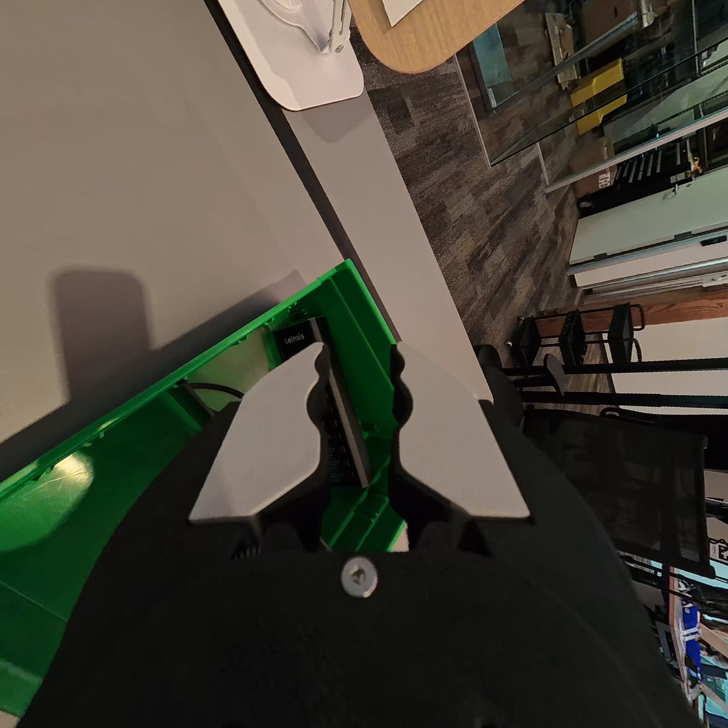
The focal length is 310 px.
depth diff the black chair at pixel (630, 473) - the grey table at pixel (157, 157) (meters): 0.84
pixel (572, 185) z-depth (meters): 3.86
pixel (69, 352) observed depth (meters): 0.20
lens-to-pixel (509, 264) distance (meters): 2.43
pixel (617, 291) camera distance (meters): 3.81
